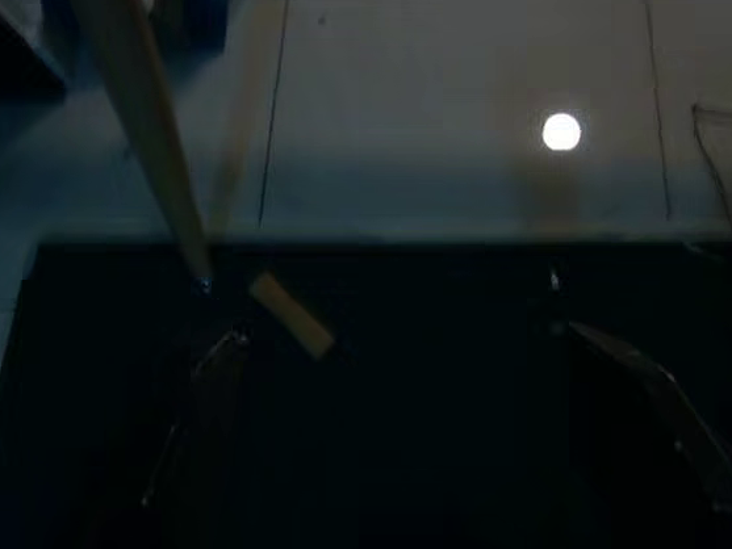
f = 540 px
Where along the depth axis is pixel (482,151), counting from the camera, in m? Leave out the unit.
0.822

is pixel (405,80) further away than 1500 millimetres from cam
no

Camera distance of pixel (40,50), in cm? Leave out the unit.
84.3

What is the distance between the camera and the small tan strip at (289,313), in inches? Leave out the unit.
29.8

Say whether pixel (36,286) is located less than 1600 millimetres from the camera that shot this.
yes

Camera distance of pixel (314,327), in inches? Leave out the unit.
29.4

